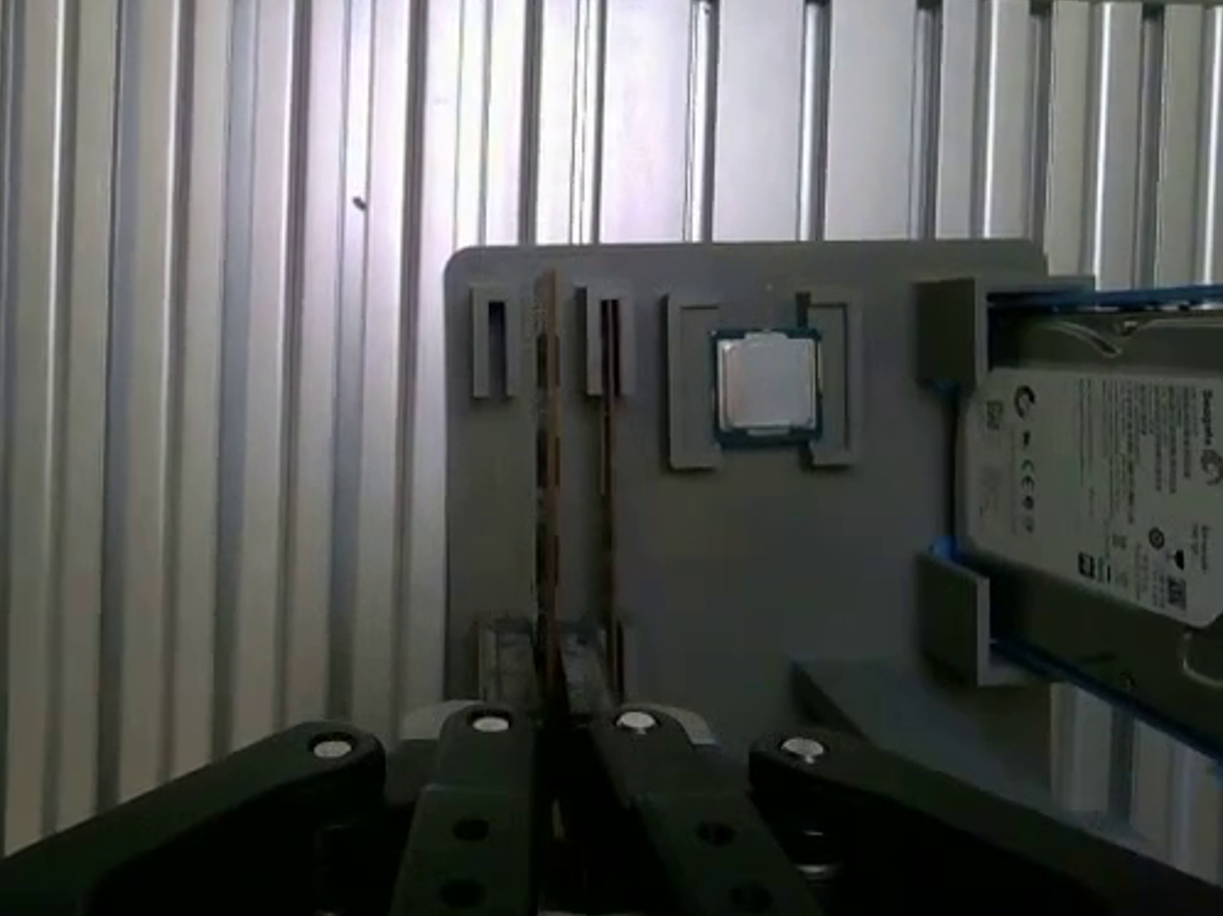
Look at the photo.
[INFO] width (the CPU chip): 1.3 inches.
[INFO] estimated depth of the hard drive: 9.8 inches.
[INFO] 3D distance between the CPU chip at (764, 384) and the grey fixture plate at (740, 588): 2.8 inches.
